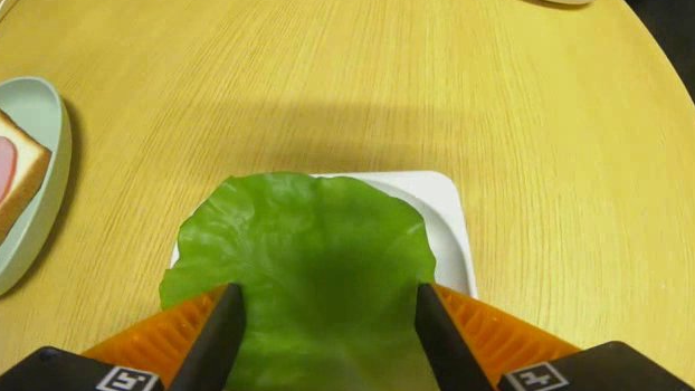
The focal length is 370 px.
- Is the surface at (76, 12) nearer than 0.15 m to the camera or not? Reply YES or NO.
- NO
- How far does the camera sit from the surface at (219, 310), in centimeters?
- 13 cm
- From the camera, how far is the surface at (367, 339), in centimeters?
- 15 cm
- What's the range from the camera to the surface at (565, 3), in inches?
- 12 in
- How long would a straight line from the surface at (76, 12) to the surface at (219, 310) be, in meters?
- 0.45 m
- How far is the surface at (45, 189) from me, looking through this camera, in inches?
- 6 in
